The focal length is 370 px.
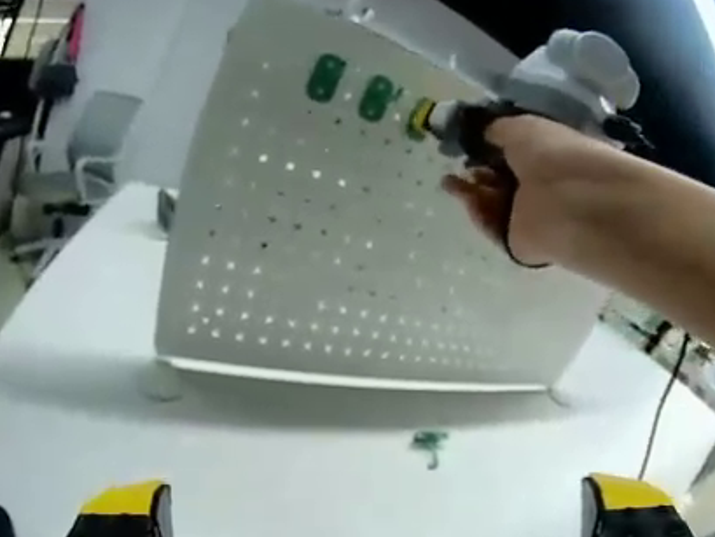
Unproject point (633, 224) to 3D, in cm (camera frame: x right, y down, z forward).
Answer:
(11.3, -2.2, 12.3)

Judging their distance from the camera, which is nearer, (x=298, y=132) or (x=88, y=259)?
(x=298, y=132)

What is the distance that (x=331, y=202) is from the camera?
346 mm

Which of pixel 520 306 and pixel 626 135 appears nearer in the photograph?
pixel 626 135

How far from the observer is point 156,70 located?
1.960m

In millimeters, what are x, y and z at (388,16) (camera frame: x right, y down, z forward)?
(221, -2011, 2457)

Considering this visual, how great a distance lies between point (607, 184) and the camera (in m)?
0.133

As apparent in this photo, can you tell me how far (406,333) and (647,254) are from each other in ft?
1.136

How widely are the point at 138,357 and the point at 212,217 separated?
0.583 ft

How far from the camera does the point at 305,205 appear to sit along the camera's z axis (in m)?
0.339

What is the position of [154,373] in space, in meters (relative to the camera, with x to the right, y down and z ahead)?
(-0.212, 0.103, 0.334)

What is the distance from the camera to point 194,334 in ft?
1.155

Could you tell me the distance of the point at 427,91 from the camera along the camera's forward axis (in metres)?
0.328

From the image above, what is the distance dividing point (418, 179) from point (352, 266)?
11.2 centimetres

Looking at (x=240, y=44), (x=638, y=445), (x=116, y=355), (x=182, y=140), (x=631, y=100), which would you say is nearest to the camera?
(x=631, y=100)

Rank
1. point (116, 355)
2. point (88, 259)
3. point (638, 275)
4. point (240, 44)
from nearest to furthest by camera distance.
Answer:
1. point (638, 275)
2. point (240, 44)
3. point (116, 355)
4. point (88, 259)

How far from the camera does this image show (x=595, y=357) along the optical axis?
102.5cm

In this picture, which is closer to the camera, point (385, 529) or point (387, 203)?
point (385, 529)

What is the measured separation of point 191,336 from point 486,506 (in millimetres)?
360

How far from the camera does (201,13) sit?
6.518 feet

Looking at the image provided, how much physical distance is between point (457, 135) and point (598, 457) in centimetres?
57.0

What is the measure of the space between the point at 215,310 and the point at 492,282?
1.108 feet

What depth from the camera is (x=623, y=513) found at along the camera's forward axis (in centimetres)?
6.1
